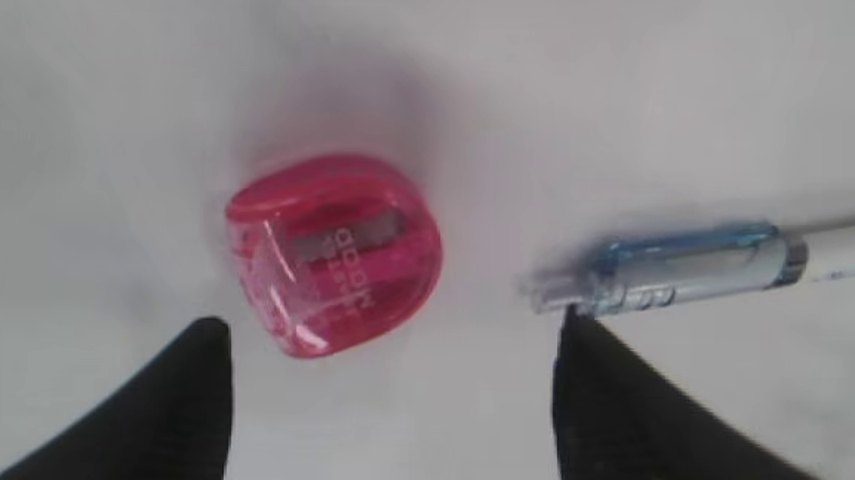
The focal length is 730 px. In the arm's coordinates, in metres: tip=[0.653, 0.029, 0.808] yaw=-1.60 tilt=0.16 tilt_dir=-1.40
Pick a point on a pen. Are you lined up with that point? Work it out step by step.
Pen: at (691, 268)
Going straight down, the gripper lands at: (376, 301)
Gap right in the image ≈ 0.072 m
Gap up in the image ≈ -0.003 m
Image right, in the arm's axes = (cos(yaw), sin(yaw)) = (cos(-1.60), sin(-1.60)) = (-0.029, -1.000)
Image up, in the arm's axes = (-sin(yaw), cos(yaw)) = (1.000, -0.029)
Move = gap right × image right + gap up × image up = 0.072 × (-0.029, -1.000) + (-0.003) × (1.000, -0.029) = (-0.005, -0.072) m
New position = tip + move = (0.653, 0.029) + (-0.005, -0.072) = (0.648, -0.043) m
Distance to move = √((-0.005)² + (-0.072)²) = 0.072 m
Lined up (within 0.02 m)? 0.072 ≥ 0.02, so no
